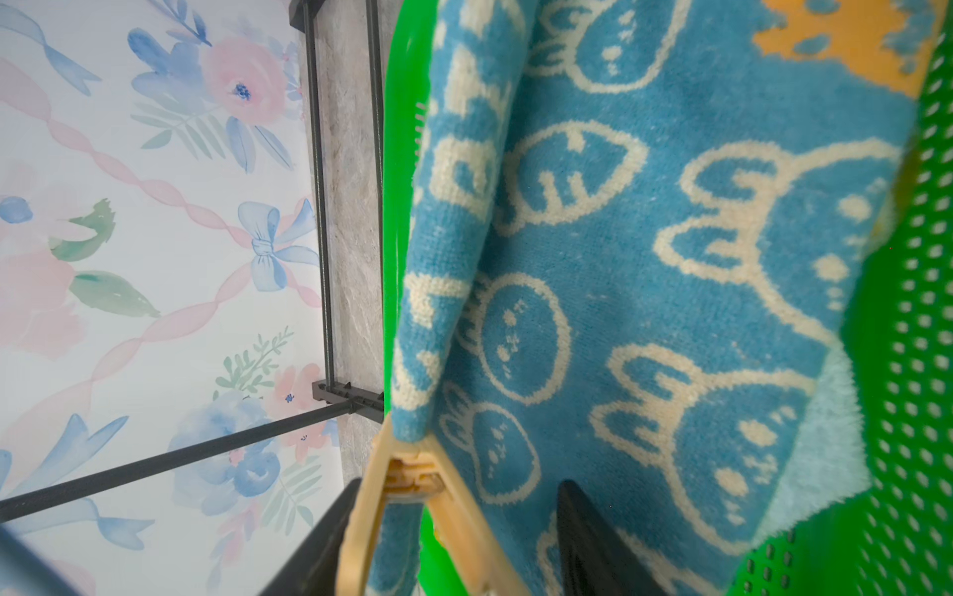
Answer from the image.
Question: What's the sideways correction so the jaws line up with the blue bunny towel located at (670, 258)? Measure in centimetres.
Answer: 6.1 cm to the right to line up with the blue bunny towel located at (670, 258).

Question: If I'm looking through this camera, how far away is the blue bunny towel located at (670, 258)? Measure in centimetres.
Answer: I'd estimate 10.2 cm.

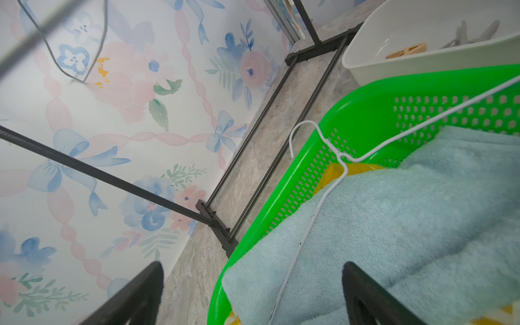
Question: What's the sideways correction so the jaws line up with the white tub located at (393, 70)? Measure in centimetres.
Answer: 21.6 cm to the right to line up with the white tub located at (393, 70).

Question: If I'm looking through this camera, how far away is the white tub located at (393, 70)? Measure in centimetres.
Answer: I'd estimate 28.6 cm.

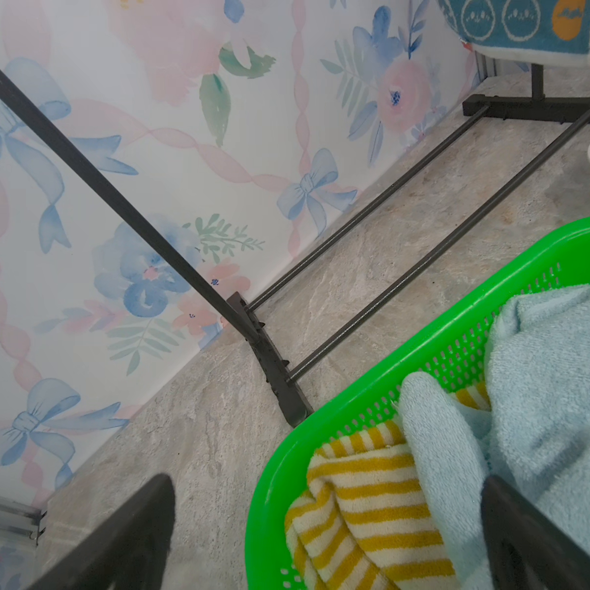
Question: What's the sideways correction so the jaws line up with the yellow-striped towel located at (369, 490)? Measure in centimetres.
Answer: 2.5 cm to the right to line up with the yellow-striped towel located at (369, 490).

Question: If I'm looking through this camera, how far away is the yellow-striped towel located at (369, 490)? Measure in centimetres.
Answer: I'd estimate 23.1 cm.

